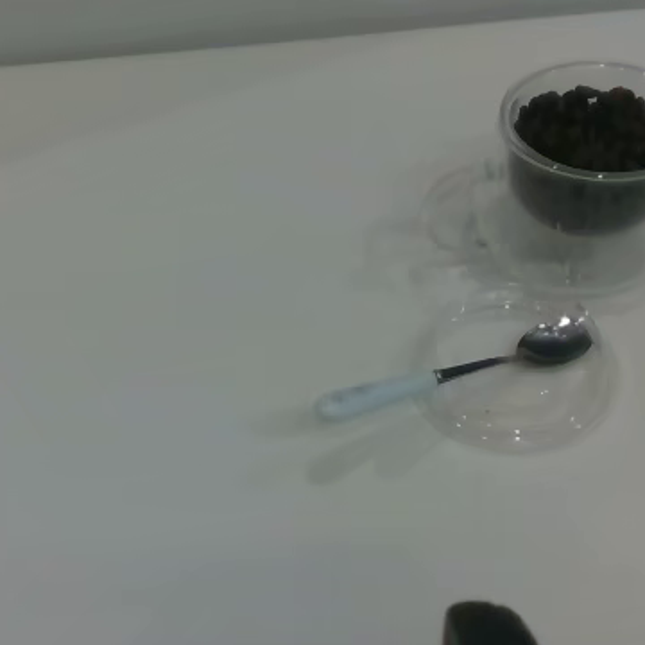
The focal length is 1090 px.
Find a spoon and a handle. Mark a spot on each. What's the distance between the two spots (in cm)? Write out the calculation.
Spoon: at (556, 343), depth ≈ 49.9 cm
Handle: at (341, 405), depth ≈ 49.0 cm
Gap across the image ≈ 10.2 cm
Depth gap = 49.9 - 49.0 = 0.9 cm
Total distance = √(gap across the image² + depth gap²) = √(10.2² + 0.9²) = 10.2 cm
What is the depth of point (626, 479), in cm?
45.5
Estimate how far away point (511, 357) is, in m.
0.501
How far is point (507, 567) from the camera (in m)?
0.433
